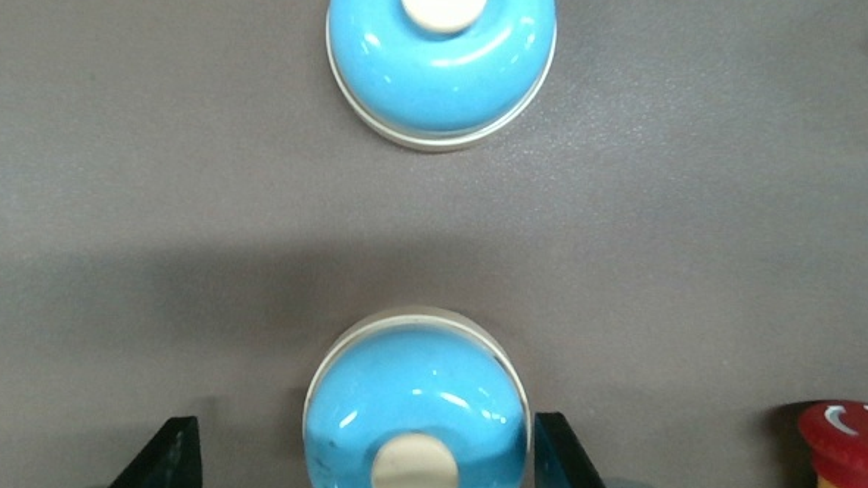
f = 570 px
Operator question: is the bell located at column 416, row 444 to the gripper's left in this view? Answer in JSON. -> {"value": false}
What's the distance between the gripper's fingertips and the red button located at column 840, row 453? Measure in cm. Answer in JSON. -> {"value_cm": 12.3}
